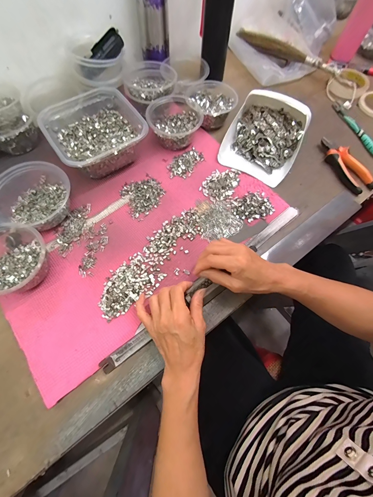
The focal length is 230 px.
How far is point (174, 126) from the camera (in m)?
0.485
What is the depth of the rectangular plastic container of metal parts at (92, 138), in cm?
48.4
